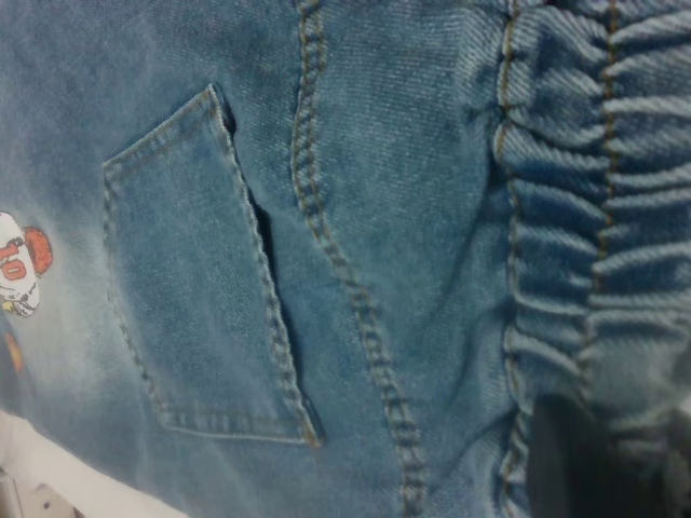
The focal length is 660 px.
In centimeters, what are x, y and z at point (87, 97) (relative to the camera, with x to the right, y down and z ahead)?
(-10.2, -6.8, 26.8)

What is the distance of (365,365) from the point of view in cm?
18.6

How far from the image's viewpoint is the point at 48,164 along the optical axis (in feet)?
1.018

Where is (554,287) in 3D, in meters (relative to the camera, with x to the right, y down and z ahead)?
(0.047, 0.005, 0.144)

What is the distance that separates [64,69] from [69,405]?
0.188 m

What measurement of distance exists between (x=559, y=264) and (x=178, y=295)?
6.30 inches

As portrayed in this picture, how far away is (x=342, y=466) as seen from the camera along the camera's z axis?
0.208 m

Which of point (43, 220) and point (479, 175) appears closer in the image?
point (479, 175)

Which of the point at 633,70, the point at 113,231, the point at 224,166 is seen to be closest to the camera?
the point at 633,70

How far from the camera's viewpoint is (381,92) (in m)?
0.157

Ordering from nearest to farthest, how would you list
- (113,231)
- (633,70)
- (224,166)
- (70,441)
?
(633,70) → (224,166) → (113,231) → (70,441)

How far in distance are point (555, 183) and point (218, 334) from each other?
0.141 meters

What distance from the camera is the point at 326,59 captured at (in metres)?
0.169

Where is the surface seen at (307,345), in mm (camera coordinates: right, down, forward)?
(-10, 25, 205)

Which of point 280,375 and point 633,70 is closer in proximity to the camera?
point 633,70

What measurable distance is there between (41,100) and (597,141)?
0.828 ft

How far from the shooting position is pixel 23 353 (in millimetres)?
402

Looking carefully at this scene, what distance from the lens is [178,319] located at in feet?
0.857

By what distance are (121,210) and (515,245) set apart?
181mm

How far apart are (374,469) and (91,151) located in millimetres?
178

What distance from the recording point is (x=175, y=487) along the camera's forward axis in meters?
0.301

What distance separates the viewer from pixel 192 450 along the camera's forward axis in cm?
28.4

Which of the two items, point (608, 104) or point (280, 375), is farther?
point (280, 375)
